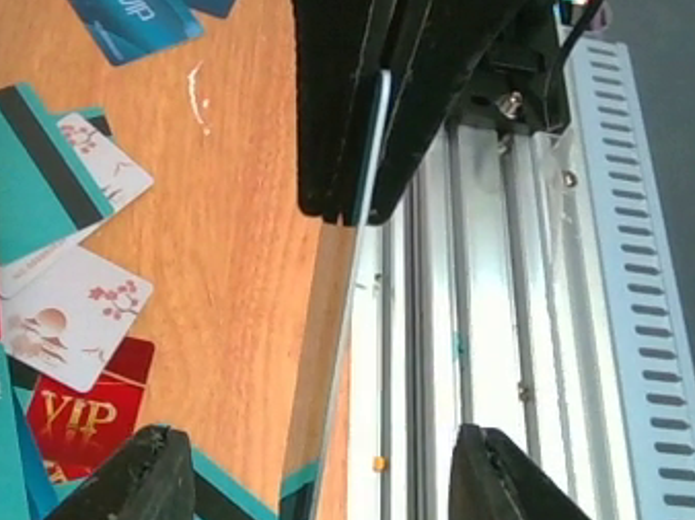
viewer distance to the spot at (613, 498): 13.8 inches
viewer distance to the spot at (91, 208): 13.7 inches
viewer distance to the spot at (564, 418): 14.3 inches
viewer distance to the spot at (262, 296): 14.0 inches
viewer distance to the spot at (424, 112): 3.8 inches
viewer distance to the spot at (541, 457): 13.9 inches
